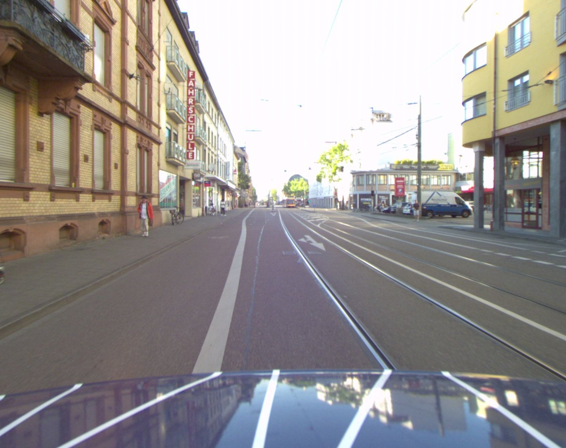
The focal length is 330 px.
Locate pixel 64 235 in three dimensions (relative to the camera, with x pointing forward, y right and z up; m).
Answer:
(9.61, -6.47, -0.34)

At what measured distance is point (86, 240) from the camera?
1045 cm

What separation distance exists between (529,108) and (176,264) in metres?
16.7

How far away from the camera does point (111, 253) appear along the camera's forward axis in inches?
389

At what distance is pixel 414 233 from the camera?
18653 millimetres

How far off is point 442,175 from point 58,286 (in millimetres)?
55981

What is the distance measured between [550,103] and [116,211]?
18511 millimetres

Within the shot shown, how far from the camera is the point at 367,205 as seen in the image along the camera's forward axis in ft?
173

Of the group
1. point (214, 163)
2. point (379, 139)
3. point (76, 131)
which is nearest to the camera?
point (76, 131)

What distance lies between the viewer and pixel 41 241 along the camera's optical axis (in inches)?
326

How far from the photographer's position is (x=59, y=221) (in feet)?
29.7

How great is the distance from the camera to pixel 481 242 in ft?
50.2

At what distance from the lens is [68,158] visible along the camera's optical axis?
9704mm

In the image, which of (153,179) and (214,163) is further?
(214,163)

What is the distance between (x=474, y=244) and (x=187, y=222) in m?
17.4

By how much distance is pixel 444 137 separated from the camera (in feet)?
192

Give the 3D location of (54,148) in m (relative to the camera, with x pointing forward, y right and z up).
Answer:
(9.12, -6.53, 2.14)

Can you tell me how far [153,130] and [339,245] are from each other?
11.0 m

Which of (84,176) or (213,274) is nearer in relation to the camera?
(213,274)

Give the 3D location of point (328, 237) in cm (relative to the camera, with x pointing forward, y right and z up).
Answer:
(1612, 216, -61)

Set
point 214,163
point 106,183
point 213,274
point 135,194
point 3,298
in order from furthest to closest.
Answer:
point 214,163 → point 135,194 → point 106,183 → point 213,274 → point 3,298

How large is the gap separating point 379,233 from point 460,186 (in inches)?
1630

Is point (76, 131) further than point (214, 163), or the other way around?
point (214, 163)
